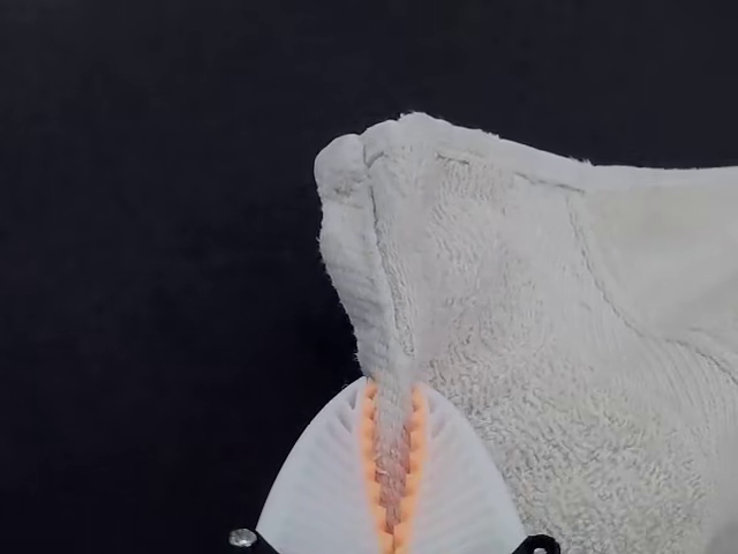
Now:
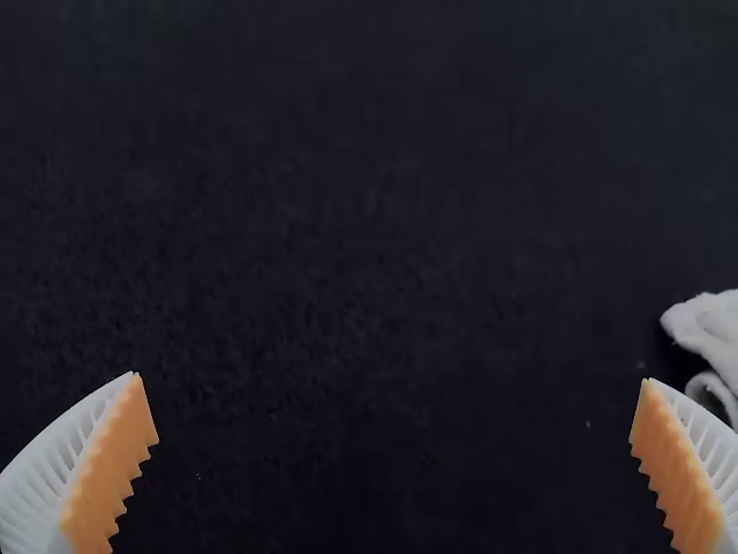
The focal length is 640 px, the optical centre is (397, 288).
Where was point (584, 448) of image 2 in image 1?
out of view
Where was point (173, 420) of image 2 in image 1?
out of view
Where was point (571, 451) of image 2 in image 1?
out of view
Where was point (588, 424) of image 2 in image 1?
out of view
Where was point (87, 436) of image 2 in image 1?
on the gripper
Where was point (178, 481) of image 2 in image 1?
out of view
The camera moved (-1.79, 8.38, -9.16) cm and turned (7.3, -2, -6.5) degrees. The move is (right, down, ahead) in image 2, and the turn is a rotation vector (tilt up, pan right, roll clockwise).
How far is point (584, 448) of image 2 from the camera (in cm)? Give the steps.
Same point in image 1: out of view, so can't triangulate
Depth ≈ 20.2 cm
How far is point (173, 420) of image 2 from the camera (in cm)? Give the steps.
Same point in image 1: out of view, so can't triangulate
Depth ≈ 18.0 cm
